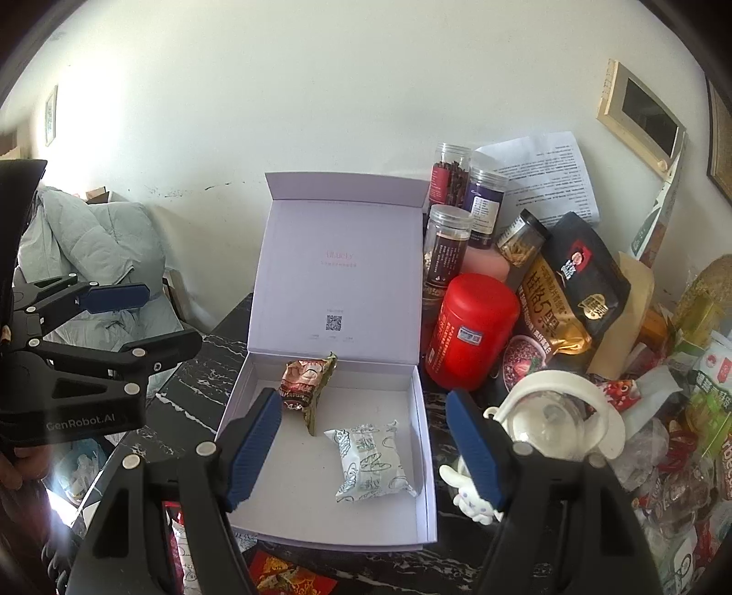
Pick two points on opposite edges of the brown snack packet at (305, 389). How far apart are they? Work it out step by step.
True size ≈ 4.8 cm
Edges: (281, 382), (320, 393)
Size in the image = √((320 - 281)² + (393 - 382)²) = 41 px
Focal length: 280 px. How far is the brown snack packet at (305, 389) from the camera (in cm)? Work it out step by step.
Distance from the camera = focal length × true size / size in the image = 280 × 4.8 / 41 = 32.8 cm
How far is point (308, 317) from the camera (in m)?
0.35
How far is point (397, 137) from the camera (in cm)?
41.1
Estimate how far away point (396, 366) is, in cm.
35.5
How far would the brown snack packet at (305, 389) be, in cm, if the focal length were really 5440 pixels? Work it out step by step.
Distance from the camera = focal length × true size / size in the image = 5440 × 4.8 / 41 = 636.9 cm
